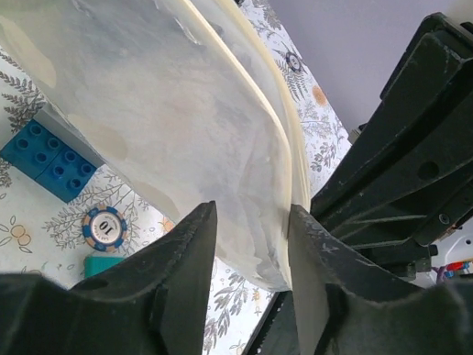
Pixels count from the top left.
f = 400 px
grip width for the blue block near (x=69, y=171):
0.03 m.
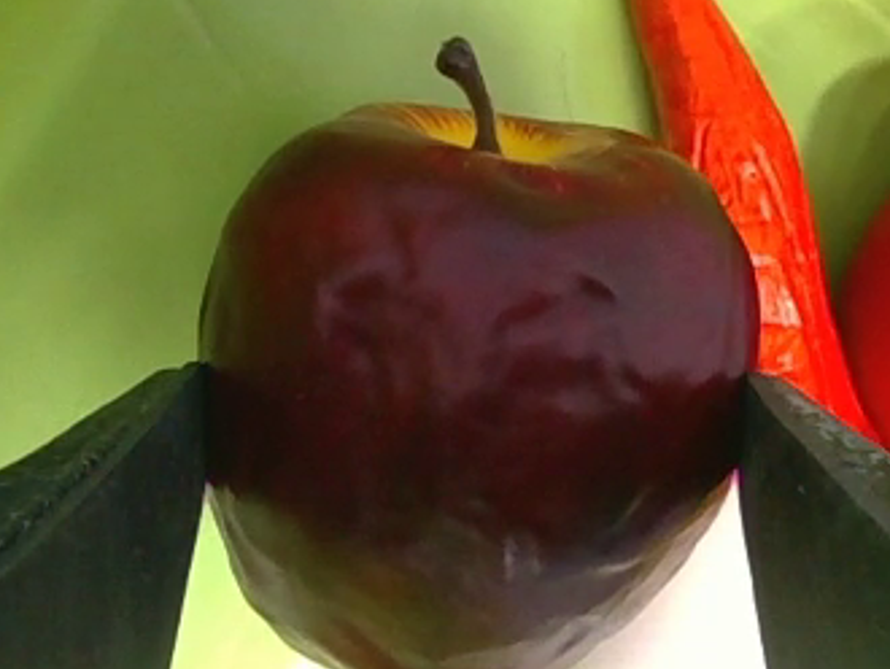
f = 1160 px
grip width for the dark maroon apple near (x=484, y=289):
0.07 m.
